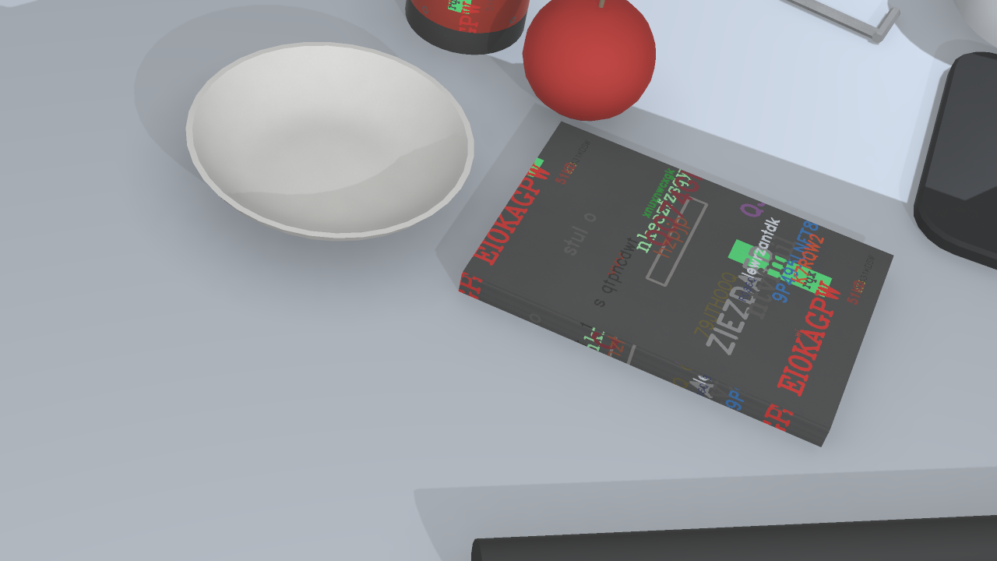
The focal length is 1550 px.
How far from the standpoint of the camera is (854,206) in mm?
795

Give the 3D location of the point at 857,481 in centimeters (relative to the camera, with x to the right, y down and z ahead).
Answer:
(15.7, 8.8, 67.5)

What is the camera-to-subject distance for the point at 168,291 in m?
0.691

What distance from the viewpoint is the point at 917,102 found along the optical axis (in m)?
0.861

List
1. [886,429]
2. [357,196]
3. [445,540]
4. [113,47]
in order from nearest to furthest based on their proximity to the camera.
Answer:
[445,540], [886,429], [357,196], [113,47]

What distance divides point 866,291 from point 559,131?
0.171 m

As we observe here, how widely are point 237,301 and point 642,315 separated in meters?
0.183

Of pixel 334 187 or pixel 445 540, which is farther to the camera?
pixel 334 187

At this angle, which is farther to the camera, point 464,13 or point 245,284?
point 464,13

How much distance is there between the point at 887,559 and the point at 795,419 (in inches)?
3.19

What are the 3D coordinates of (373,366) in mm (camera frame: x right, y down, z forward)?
(-55, 38, 679)

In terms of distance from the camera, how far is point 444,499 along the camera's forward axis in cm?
63.7

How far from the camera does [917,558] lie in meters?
0.626

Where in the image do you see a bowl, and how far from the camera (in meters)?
(329, 140), 0.765 meters

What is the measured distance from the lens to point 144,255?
702 millimetres

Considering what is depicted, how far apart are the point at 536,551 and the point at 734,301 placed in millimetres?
182

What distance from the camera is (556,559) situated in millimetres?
596

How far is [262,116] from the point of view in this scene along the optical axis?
76.5 cm
